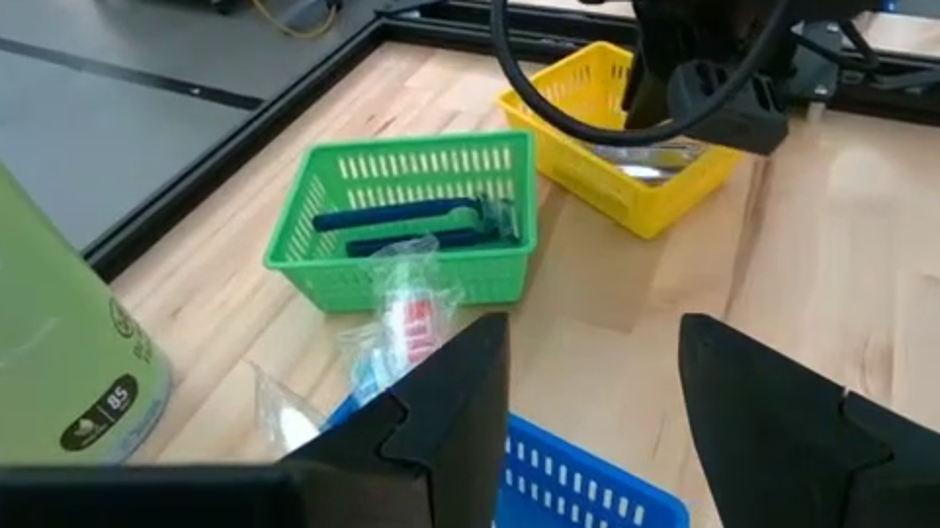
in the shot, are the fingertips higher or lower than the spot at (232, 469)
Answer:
higher
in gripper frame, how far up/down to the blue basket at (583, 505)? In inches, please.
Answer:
5.9 in down
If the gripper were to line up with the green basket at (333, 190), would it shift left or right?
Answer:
left
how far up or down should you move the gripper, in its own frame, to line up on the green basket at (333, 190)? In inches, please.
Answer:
2.5 in down
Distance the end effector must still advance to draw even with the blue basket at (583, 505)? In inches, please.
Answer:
4.8 in
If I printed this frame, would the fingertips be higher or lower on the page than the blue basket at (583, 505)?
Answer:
higher
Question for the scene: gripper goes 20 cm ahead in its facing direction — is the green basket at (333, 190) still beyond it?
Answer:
yes
